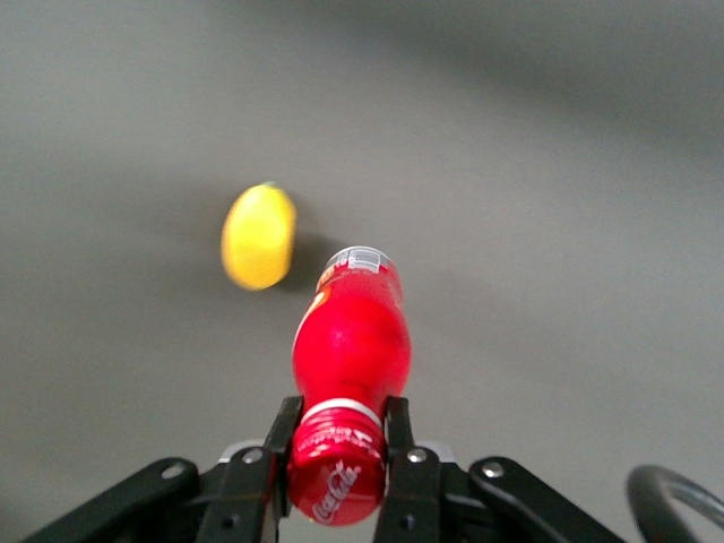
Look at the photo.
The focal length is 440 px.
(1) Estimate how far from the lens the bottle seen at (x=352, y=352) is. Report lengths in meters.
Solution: 0.153
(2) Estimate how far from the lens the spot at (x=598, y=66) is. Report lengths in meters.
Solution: 0.350
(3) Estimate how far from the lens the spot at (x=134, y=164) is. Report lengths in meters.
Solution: 0.356
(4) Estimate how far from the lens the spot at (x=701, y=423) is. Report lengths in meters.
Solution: 0.434
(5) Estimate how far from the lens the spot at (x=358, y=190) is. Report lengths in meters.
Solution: 0.367
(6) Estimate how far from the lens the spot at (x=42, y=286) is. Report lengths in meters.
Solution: 0.378
